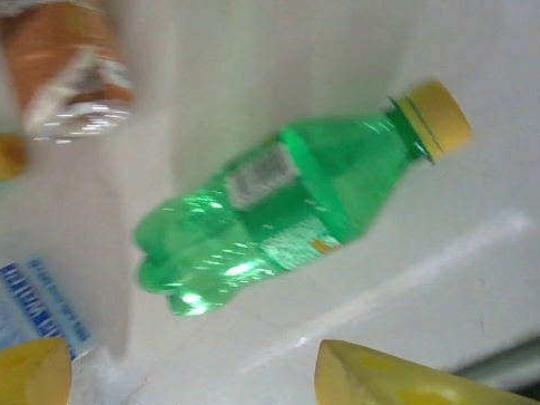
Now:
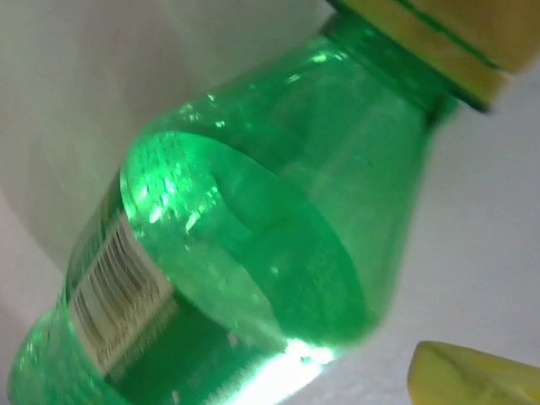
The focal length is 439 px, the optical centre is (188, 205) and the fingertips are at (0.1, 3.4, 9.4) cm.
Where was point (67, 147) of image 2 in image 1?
[228, 123]
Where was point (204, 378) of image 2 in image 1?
[286, 219]
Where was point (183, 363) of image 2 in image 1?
[280, 210]
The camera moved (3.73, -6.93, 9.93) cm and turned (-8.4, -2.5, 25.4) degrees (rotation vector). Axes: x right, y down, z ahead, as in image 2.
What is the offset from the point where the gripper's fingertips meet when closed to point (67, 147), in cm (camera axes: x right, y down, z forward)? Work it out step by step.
Same point in image 1: (228, 123)
Lens distortion: small
Without the rotation = (228, 123) rotated by (8.4, 2.5, -25.4) degrees = (194, 42)
Shift in x = 194 - 67 = 127 px
Pixels from centre = 194 - 188 = 6 px
Depth = (focal length × move right - pixels from centre × move ahead) / shift = (439 × 3.73 - 6 × 9.93) / 127 = (1637.47 - 59.58) / 127 = 1577.89 / 127 = 12.4 cm
Right of the camera = (x - centre x) × depth / focal length = (67 - 188) × 12.4 / 439 = -3.4 cm
Down from the camera = (y - centre y) × depth / focal length = (147 - 205) × 12.4 / 439 = -1.6 cm
From the fingertips = (right, down, depth) - fingertips = (-3.4, -1.6, 12.4) - (0.1, 3.4, 9.4) = (-3.5, -5.0, 3.0) cm
Between the fingers? no
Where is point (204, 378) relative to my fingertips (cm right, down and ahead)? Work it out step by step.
Same point in image 1: (286, 219)
Lens distortion: small
Without the rotation = (286, 219) rotated by (8.4, 2.5, -25.4) degrees = (289, 107)
Shift in y = 107 - 378 = -271 px
Pixels from centre = 107 - 205 = -98 px
Depth = (focal length × move down - pixels from centre × move ahead) / shift = (439 × (-6.93) - (-98) × 9.93) / (-271) = (-3042.27 - (-973.14)) / (-271) = -2069.13 / (-271) = 7.6 cm
Right of the camera = (x - centre x) × depth / focal length = (204 - 188) × 7.6 / 439 = 0.3 cm
Down from the camera = (y - centre y) × depth / focal length = (378 - 205) × 7.6 / 439 = 3.0 cm
From the fingertips = (right, down, depth) - fingertips = (0.3, 3.0, 7.6) - (0.1, 3.4, 9.4) = (0.2, -0.4, -1.8) cm
Between the fingers? maybe
